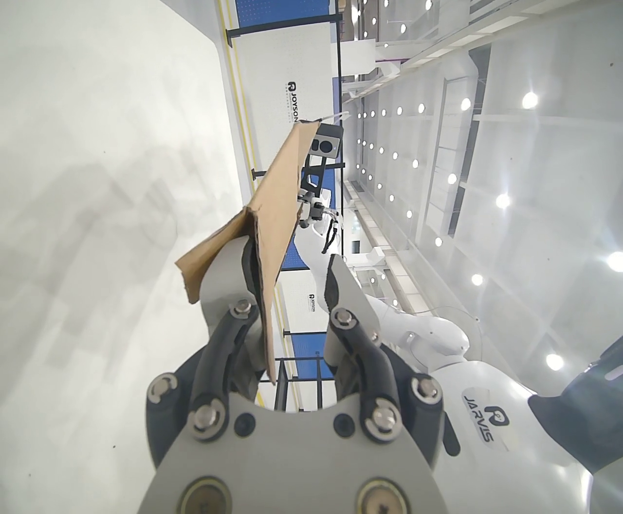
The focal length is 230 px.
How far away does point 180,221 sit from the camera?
34.4 cm

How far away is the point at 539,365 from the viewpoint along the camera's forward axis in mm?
3098

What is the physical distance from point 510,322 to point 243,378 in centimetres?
496.4

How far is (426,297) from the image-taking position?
550.8 cm

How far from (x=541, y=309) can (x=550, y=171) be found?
1.849 metres

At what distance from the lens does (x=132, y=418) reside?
0.230 meters

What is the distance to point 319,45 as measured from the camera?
226.7 cm

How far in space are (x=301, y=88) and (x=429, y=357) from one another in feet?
9.392

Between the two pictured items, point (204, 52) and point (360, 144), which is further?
point (360, 144)

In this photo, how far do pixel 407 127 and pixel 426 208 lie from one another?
209.1 centimetres

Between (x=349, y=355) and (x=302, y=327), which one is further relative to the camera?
(x=302, y=327)

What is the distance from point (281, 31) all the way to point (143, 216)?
3023 mm

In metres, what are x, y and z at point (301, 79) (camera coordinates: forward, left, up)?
(2.422, -0.041, 1.949)

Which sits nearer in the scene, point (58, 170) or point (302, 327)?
point (58, 170)

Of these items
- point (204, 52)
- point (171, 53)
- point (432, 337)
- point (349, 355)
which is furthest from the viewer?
point (432, 337)

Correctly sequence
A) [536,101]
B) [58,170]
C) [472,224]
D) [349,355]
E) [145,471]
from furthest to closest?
[472,224] > [536,101] > [145,471] > [58,170] > [349,355]

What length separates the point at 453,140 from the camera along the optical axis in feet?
13.618

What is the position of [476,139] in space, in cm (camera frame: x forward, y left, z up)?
(375.2, -301.5, 204.7)

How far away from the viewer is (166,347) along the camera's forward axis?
0.299 m

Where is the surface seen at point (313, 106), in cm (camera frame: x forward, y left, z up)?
(254.1, -17.2, 171.5)

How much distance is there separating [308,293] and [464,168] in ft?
12.100

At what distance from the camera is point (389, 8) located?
176.16 inches

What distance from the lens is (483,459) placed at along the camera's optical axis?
0.978ft
